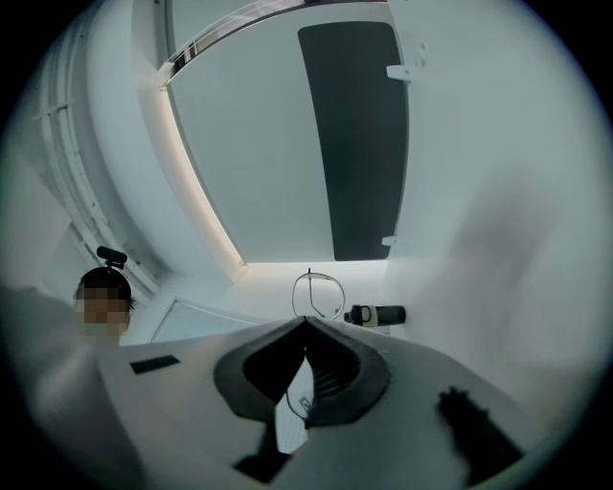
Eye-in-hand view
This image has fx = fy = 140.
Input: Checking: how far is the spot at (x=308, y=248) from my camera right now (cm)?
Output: Depth: 81.9 centimeters.
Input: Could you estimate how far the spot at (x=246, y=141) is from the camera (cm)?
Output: The camera is 49.3 centimeters from the spot at (x=246, y=141).
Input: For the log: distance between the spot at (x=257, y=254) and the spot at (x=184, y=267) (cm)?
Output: I'd say 82.2 centimeters.
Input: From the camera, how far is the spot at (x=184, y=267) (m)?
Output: 1.081 meters or so.
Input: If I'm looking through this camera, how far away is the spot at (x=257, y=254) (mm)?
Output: Close to 939 millimeters.
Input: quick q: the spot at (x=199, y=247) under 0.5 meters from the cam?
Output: No
